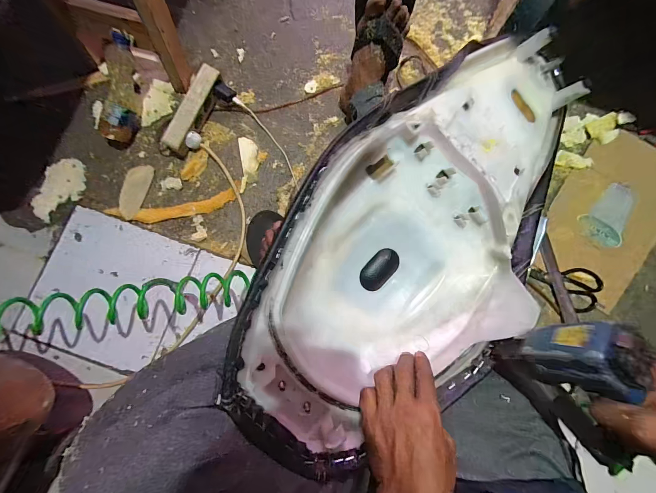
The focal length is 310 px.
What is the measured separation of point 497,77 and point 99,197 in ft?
2.68

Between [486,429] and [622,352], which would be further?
[486,429]

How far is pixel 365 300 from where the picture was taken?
1.382 feet

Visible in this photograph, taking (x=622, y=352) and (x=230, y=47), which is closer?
(x=622, y=352)

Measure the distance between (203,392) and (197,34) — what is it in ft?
2.59

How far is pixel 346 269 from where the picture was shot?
41.3cm

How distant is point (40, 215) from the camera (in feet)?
2.05

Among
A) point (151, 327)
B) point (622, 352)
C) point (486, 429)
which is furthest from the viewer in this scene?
point (151, 327)

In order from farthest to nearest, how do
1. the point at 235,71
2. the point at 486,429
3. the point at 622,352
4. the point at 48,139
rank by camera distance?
the point at 48,139 > the point at 235,71 > the point at 486,429 > the point at 622,352

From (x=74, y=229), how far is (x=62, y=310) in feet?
0.55

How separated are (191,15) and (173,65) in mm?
203

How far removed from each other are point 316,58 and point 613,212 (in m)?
0.77

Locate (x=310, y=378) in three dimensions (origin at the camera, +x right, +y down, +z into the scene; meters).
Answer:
(-0.020, 0.147, 0.341)

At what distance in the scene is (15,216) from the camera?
59.9 cm

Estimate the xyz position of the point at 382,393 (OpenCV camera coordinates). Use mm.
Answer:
(60, 160, 332)

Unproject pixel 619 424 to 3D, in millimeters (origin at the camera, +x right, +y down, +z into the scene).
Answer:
(262, 160, 275)

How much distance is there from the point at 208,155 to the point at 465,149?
0.53 m

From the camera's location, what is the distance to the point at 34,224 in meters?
0.61

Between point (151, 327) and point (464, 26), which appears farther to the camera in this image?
point (464, 26)

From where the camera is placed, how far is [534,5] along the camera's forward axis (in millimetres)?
518

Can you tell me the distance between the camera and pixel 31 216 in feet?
2.02

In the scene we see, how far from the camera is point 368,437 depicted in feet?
1.07

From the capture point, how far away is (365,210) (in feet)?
1.36
